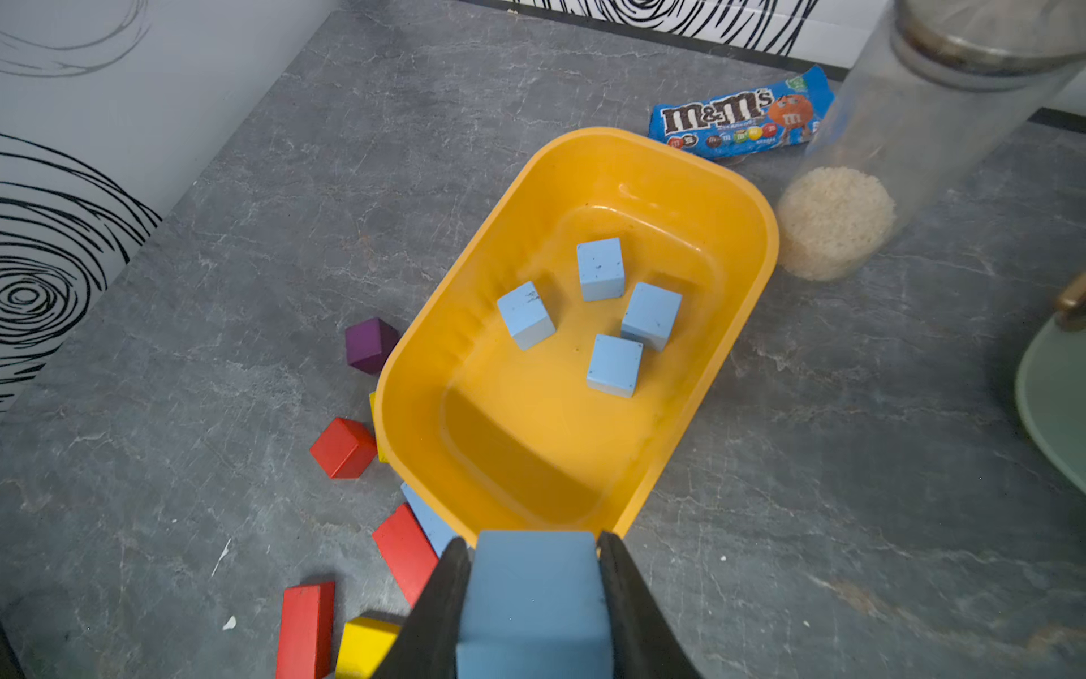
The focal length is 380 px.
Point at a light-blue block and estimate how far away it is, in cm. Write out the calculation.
Position in the image: (533, 618)
Opposite edges: (464, 604), (606, 604)
Apparent span = 606 − 464 = 142 px
True span ≈ 2.8 cm
Depth = focal length × true span / apparent span = 380 × 2.8 / 142 = 7.5 cm
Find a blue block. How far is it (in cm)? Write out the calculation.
Position in the image: (601, 267)
Opposite edges: (579, 272), (623, 266)
Apparent span = √((623 − 579)² + (272 − 266)²) = 44 px
True span ≈ 2.9 cm
Depth = focal length × true span / apparent span = 380 × 2.9 / 44 = 25.0 cm
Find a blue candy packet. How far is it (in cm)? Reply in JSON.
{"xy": [771, 116], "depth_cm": 28.9}
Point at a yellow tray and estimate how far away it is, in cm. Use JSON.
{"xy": [518, 448], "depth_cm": 26.4}
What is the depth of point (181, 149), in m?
0.475
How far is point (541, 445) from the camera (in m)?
0.261
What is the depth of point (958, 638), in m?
0.191
